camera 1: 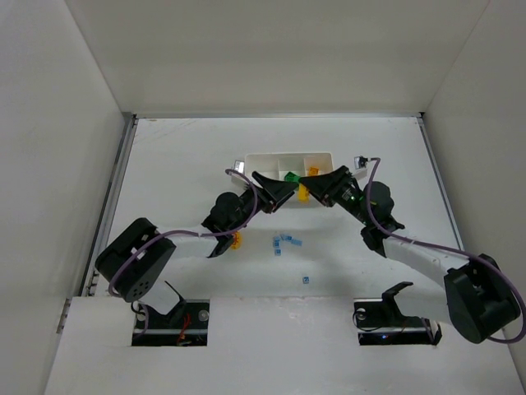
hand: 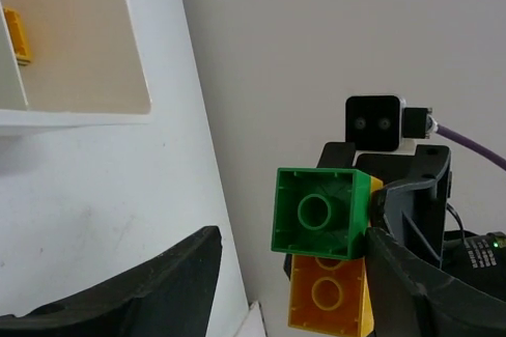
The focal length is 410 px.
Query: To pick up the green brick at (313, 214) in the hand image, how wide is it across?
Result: 0.037 m
